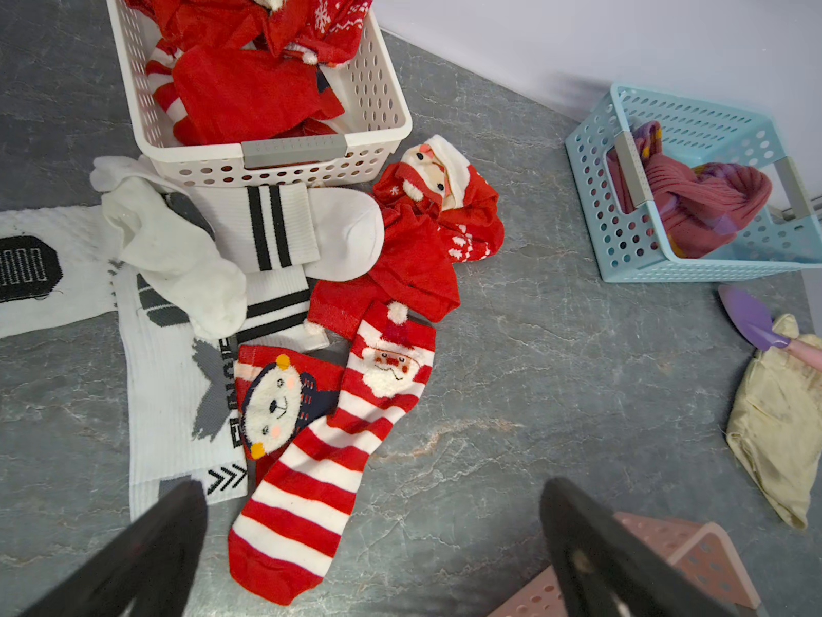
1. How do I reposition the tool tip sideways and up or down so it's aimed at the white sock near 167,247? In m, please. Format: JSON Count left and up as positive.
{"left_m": 0.145, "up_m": 0.008}
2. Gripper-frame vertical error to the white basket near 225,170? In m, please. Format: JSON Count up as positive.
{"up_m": 0.053}
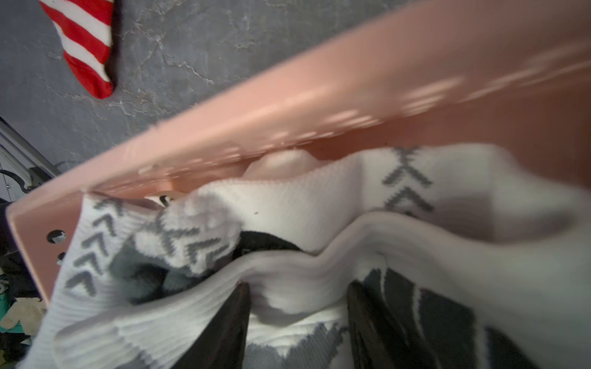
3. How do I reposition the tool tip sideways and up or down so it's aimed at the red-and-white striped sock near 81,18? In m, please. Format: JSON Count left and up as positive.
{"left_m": 0.169, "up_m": 0.120}
